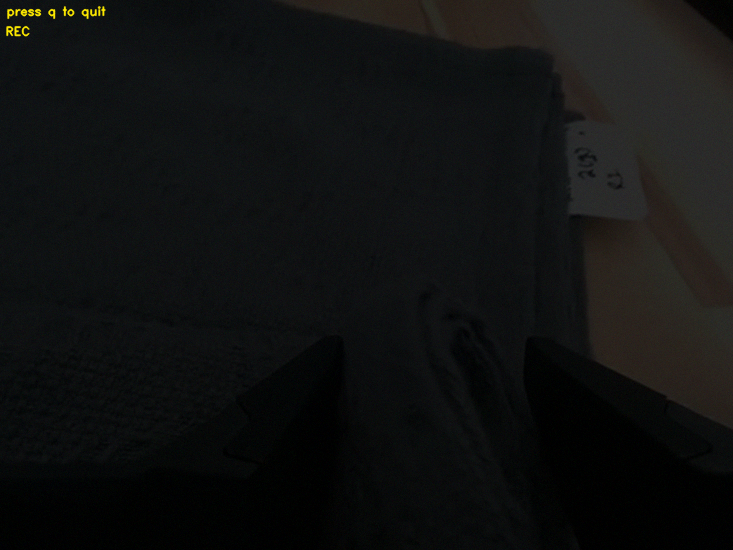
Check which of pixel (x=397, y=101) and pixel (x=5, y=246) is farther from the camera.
pixel (x=397, y=101)

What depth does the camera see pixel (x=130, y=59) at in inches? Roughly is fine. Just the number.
7

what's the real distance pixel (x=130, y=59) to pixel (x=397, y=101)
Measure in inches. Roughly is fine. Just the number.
4

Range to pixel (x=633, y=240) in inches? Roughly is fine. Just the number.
6

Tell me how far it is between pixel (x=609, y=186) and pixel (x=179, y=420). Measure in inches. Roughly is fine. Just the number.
6

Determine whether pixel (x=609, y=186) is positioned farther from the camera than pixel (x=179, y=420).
yes

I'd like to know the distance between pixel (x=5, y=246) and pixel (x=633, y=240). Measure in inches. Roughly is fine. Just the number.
7

